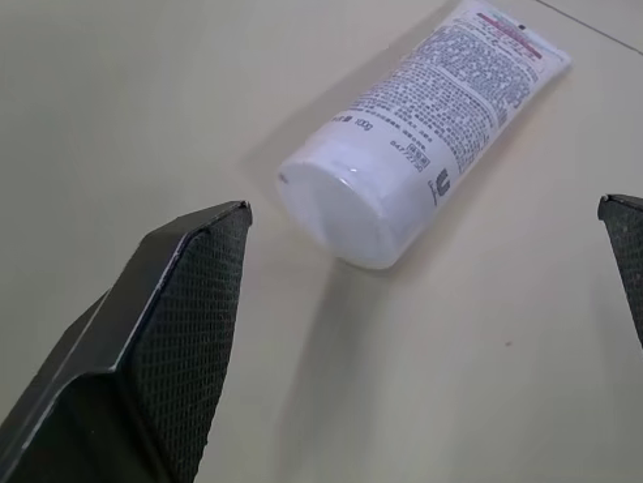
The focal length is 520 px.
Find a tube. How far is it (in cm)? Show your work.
Position in the image: (418, 128)
Opposite edges: (373, 87), (468, 171)
Apparent span = sqrt((468 - 373)^2 + (171 - 87)^2) = 127 px
Real span: about 3.9 cm
Distance = focal length * real span / apparent span = 520 * 3.9 / 127 = 16.0 cm
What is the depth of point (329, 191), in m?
0.131
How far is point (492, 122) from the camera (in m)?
0.175
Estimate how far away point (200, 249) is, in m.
0.075
